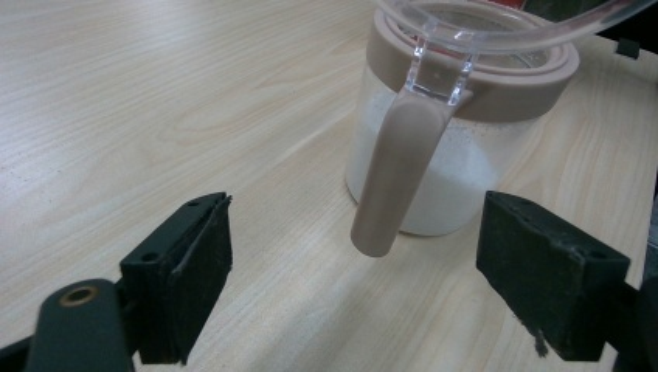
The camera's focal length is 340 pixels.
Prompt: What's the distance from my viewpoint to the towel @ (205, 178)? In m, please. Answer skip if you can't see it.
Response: skip

